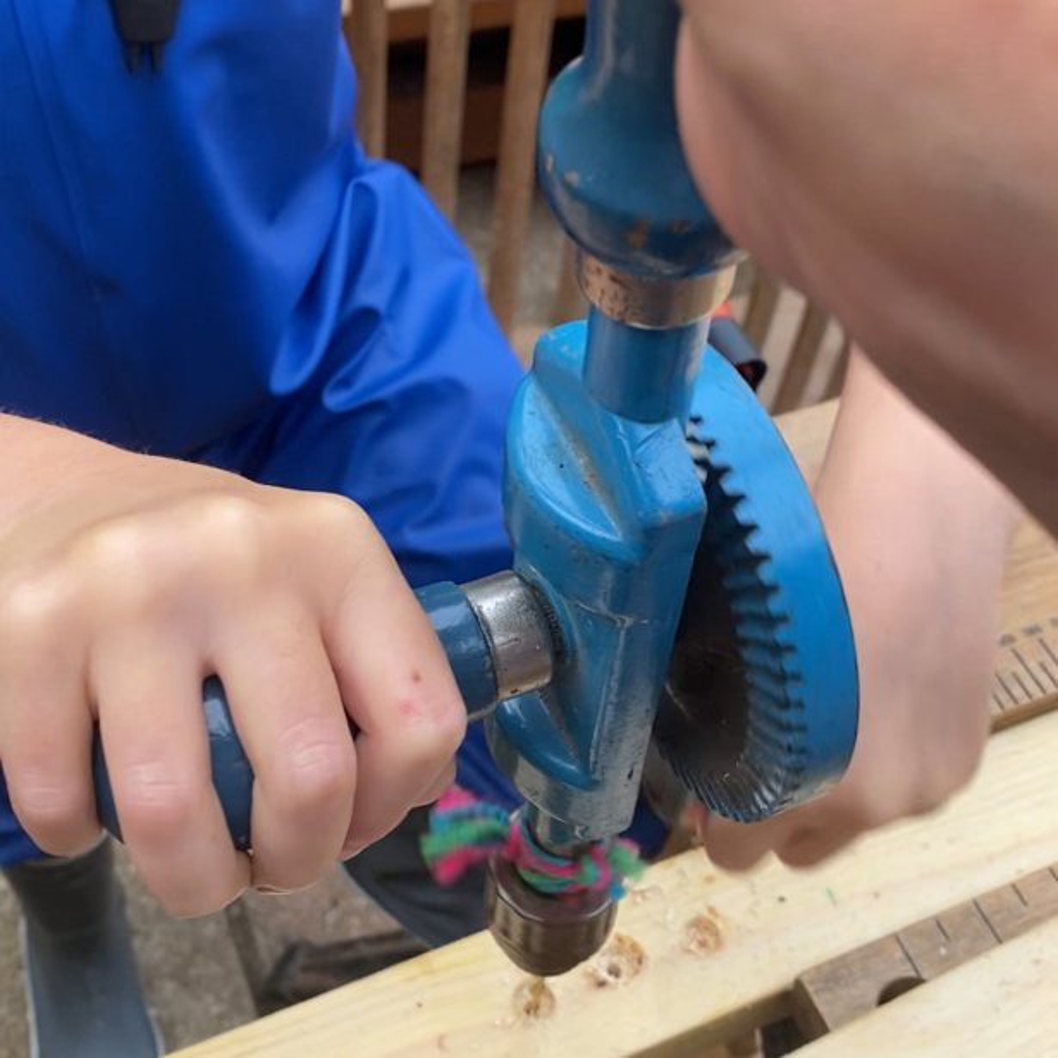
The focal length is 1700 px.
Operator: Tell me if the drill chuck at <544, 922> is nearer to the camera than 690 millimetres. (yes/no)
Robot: Yes
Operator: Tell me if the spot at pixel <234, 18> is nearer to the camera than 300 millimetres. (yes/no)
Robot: No
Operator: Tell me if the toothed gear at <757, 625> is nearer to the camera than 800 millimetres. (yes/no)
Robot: Yes
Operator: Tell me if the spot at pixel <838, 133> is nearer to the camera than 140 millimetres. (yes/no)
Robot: No
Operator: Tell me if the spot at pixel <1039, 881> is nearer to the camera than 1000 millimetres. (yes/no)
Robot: Yes
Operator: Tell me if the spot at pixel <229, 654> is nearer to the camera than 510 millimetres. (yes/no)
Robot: Yes
